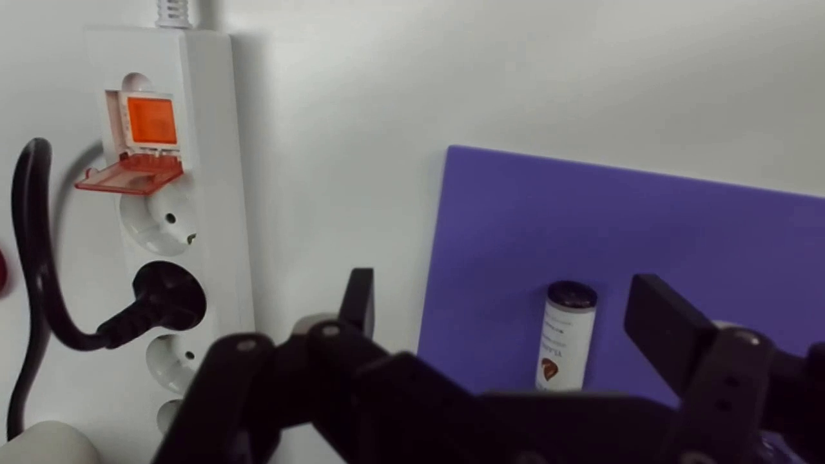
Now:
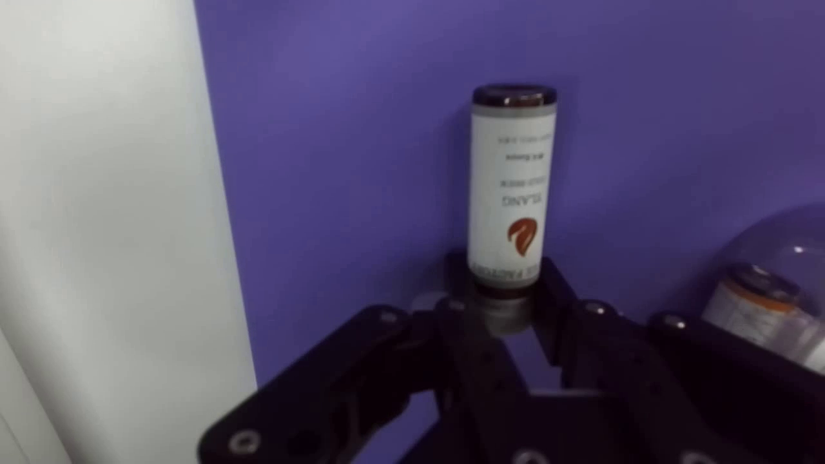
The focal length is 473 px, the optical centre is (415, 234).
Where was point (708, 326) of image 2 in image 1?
on the gripper
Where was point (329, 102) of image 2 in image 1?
[497, 290]
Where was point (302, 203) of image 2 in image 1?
[465, 340]
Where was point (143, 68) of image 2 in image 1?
[394, 254]
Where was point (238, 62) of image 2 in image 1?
[449, 261]
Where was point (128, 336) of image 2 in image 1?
hidden
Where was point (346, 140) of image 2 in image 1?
[501, 311]
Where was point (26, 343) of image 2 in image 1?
hidden
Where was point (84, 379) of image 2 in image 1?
hidden
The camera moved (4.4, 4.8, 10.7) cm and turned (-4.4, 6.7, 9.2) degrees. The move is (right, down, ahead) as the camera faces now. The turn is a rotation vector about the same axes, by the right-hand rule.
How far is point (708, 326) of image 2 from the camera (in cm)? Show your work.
In image 1: it moves with the camera, so can't triangulate
Estimated depth ≈ 11.9 cm
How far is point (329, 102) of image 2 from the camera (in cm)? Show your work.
In image 1: (497, 290)
Lens distortion: small
Corrected for the turn = (497, 290) rotated by (4.4, -6.7, -9.2) degrees = (446, 244)
Shift in y = 244 − 102 = 142 px
Pixels from centre = 244 − 234 = 10 px
Depth = (focal length × move down − pixels from centre × move ahead) ÷ shift = (473 × 4.8 − 10 × 10.7) ÷ 142 = (2270.4 − 107) ÷ 142 = 2163.4 ÷ 142 = 15.2 cm
